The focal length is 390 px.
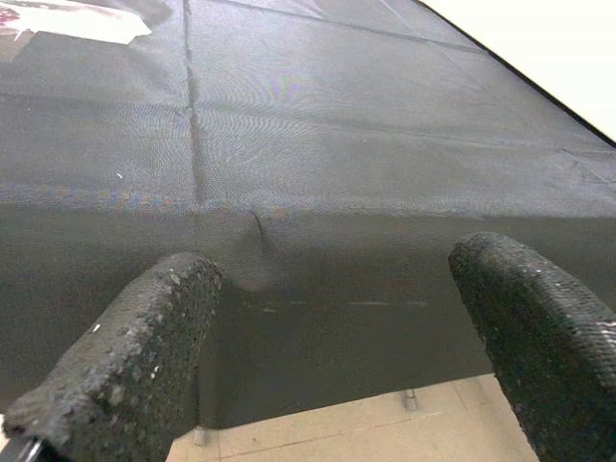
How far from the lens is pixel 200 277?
0.284ft

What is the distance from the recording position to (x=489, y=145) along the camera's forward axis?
267mm

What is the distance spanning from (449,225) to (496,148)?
112mm

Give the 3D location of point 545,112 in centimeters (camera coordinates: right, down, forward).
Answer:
(20.6, -10.2, 34.4)

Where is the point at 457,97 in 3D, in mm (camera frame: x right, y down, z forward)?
(120, -107, 321)

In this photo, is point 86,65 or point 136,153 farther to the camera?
point 86,65

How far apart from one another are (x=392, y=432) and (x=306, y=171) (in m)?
0.726

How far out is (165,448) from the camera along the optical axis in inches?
2.90

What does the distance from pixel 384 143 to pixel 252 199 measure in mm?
105

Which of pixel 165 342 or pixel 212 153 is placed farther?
pixel 212 153

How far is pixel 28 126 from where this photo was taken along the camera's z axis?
0.531 ft

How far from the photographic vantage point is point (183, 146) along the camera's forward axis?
179mm

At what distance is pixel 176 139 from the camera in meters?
0.183

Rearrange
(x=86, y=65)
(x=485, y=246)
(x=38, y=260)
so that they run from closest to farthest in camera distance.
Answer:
(x=485, y=246)
(x=38, y=260)
(x=86, y=65)

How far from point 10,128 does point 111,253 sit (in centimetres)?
7.7

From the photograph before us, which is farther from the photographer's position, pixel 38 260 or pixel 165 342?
pixel 38 260

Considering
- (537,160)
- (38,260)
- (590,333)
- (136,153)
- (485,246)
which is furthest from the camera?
(537,160)

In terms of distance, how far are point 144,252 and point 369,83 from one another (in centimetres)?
22.5

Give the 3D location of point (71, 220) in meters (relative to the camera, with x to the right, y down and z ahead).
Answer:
(-0.082, -0.002, 0.132)

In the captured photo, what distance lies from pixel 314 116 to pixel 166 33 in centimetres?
13.1

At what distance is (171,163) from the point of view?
0.168m

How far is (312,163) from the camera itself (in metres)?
0.195

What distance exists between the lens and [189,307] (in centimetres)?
8.0
